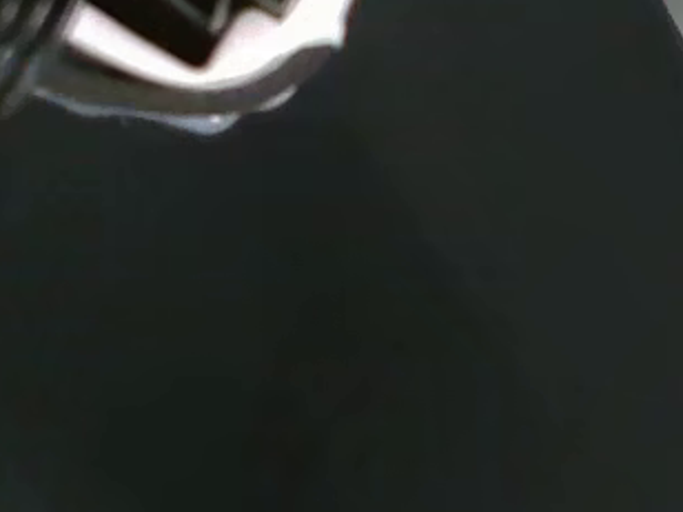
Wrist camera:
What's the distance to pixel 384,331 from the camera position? It's about 22.2in away.
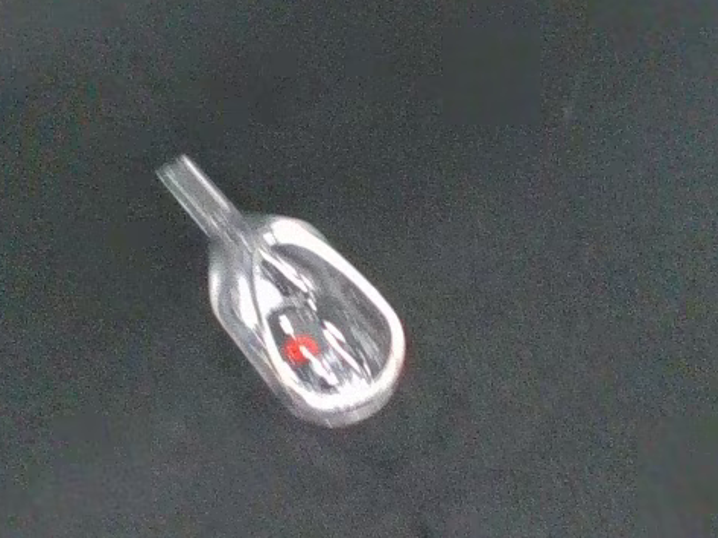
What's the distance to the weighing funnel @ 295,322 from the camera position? It's about 9.9in away.
